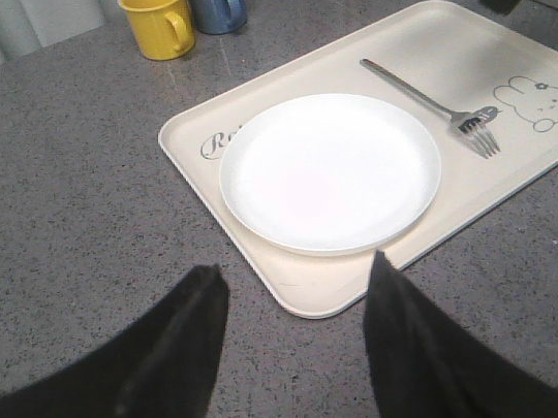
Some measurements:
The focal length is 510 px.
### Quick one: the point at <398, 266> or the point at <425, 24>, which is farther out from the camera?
point at <425, 24>

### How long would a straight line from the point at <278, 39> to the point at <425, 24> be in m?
0.171

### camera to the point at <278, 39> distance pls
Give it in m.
0.593

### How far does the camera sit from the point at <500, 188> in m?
0.402

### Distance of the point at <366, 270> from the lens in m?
0.369

